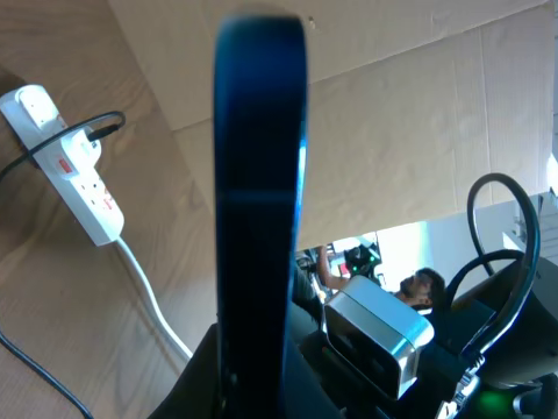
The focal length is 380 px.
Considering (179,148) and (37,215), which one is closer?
(37,215)

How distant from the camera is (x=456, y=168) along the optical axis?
0.90m

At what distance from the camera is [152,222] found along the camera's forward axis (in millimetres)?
656

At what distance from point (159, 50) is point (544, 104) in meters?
0.81

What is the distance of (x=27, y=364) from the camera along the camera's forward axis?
331mm

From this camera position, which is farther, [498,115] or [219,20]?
[498,115]

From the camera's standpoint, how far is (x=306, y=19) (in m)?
0.74

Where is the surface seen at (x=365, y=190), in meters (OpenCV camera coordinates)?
(0.209, -0.047, 0.941)

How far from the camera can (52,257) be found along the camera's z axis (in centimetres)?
40.0

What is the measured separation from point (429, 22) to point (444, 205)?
0.42m

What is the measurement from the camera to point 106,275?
484 millimetres

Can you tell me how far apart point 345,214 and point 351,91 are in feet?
1.02

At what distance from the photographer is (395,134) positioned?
2.826 ft

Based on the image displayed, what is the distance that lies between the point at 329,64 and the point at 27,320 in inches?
27.25

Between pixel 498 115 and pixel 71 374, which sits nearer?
pixel 71 374

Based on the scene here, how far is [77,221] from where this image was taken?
17.96 inches

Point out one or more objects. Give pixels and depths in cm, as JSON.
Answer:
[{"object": "white socket", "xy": [91, 199], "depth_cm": 45.3}]

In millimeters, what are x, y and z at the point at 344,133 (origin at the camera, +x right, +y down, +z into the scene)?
(146, -172, 865)
